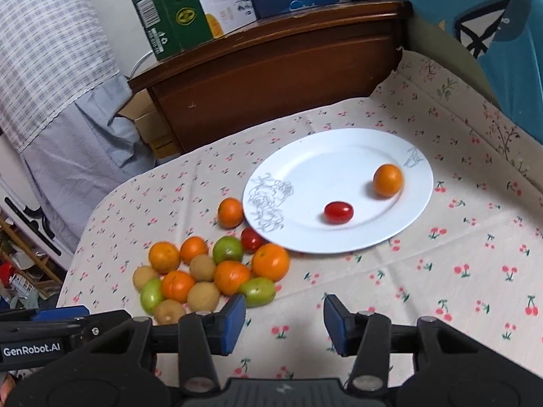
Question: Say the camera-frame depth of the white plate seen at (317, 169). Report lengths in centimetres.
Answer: 32.8 centimetres.

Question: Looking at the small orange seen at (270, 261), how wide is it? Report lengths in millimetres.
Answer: 32 millimetres.

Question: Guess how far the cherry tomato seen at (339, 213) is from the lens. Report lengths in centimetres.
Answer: 25.0 centimetres.

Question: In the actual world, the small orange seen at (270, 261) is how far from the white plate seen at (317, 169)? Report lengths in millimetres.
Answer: 146 millimetres.

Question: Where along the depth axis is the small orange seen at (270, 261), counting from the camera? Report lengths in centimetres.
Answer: 23.2 centimetres.

